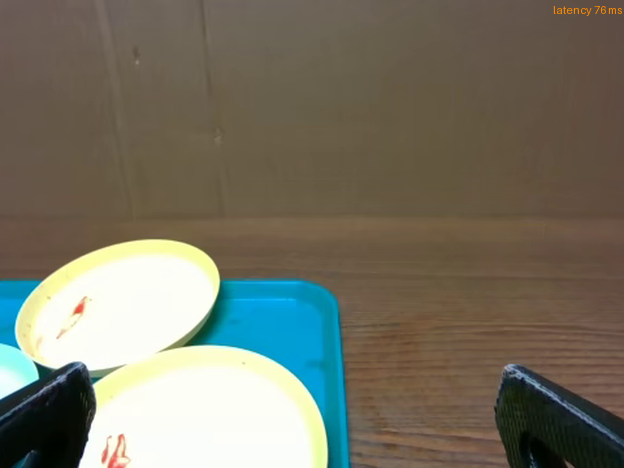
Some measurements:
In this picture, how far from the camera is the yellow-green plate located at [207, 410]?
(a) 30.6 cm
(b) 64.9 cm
a
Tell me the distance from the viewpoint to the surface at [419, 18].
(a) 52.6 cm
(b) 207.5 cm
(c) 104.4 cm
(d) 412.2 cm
a
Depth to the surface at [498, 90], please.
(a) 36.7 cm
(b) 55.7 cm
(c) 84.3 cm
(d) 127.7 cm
b
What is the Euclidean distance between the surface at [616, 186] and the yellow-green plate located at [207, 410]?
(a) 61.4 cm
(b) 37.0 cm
a
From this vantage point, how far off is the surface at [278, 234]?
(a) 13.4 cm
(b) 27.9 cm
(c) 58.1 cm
c
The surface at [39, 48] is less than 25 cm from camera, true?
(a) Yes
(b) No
b
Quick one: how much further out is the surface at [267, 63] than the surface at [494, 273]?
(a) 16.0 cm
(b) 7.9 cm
b
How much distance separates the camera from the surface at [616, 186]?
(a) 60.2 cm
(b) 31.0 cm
a
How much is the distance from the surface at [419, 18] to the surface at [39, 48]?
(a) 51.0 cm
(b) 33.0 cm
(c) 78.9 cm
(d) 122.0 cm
a
